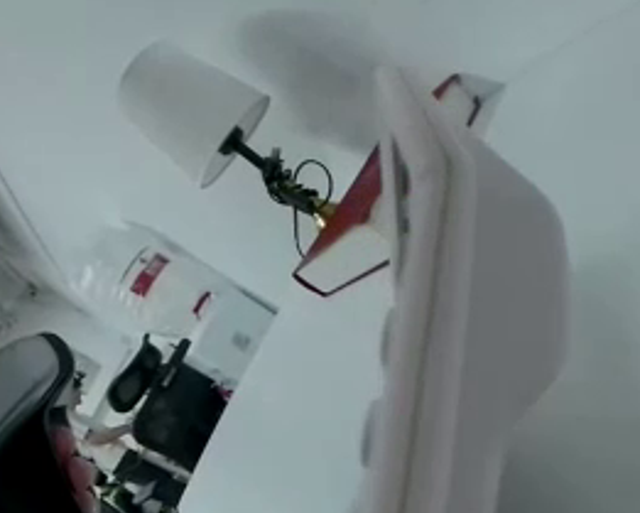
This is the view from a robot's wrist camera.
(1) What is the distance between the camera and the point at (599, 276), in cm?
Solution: 13.0 cm
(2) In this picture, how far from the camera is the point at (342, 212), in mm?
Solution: 431 mm
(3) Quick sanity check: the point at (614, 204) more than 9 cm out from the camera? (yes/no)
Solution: Yes
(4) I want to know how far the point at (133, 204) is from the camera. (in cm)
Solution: 124.8 cm
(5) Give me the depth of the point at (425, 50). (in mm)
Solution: 423 mm
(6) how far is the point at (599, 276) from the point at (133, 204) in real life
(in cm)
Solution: 135.1 cm
